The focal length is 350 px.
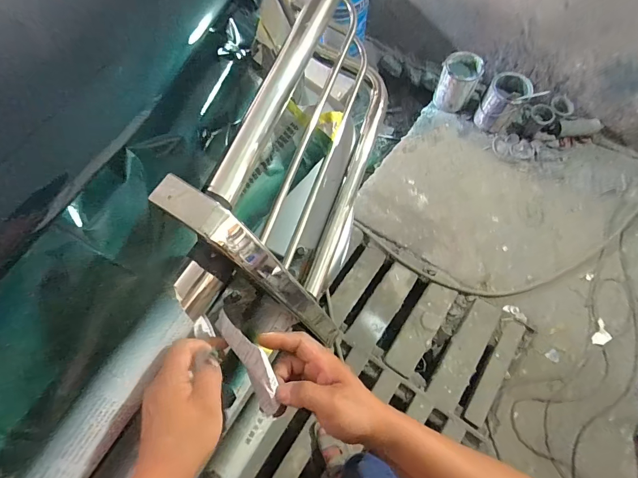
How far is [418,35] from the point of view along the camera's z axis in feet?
5.526

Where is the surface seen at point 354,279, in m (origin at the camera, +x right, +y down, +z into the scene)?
(0.146, 0.167, 1.424)

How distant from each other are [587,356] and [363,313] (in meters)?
0.890

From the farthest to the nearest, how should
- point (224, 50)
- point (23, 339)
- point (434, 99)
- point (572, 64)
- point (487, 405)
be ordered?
point (434, 99) > point (572, 64) > point (487, 405) > point (224, 50) > point (23, 339)

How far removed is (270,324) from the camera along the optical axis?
49.0 centimetres

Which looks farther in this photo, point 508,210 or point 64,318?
point 508,210

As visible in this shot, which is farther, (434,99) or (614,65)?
(434,99)

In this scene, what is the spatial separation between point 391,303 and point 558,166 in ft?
3.422

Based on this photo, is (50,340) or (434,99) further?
(434,99)

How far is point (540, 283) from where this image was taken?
4.624ft

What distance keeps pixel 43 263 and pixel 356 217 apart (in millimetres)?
1263

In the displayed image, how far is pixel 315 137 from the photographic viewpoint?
21.59 inches

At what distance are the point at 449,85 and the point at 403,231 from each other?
711 mm

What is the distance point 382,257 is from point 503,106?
878 mm

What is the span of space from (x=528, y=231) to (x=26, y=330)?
5.570 ft

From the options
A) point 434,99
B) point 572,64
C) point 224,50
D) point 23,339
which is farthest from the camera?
point 434,99

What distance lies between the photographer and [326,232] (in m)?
0.611

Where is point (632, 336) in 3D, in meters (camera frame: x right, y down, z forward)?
(1.252, 0.391, 1.386)

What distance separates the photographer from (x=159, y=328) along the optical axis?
13.33 inches

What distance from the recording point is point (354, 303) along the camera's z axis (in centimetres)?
139.2

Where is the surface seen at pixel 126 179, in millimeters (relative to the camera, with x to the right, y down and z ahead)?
(-218, -67, 393)

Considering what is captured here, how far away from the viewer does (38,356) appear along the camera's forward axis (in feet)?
1.217

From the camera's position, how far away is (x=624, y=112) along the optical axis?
4.999 feet
